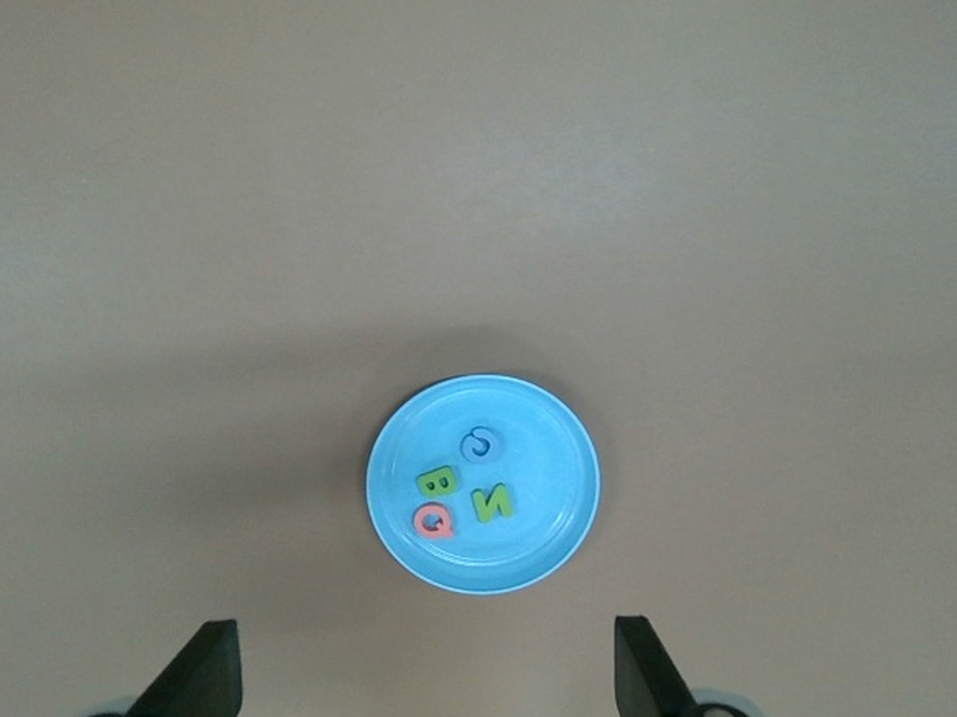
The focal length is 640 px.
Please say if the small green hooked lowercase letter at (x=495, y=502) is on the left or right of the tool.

Confirmed: right.

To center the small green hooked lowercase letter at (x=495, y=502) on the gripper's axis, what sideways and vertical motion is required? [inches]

Shift 1.5 in right and 3.0 in down.

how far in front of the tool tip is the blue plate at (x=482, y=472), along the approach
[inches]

15.3 in along the approach axis.

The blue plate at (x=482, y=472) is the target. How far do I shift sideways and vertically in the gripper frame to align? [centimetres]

Move 2.6 cm right and 5.2 cm down.

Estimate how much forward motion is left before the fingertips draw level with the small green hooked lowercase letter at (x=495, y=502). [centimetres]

Approx. 38.6 cm.

